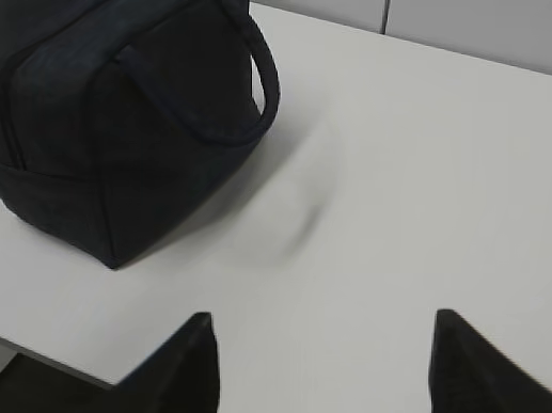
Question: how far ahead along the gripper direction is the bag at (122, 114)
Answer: 25.8cm.

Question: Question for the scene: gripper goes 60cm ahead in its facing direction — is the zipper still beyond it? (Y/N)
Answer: N.

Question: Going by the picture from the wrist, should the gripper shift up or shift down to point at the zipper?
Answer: Up.

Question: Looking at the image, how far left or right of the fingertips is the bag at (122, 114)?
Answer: 12.9cm to the left.

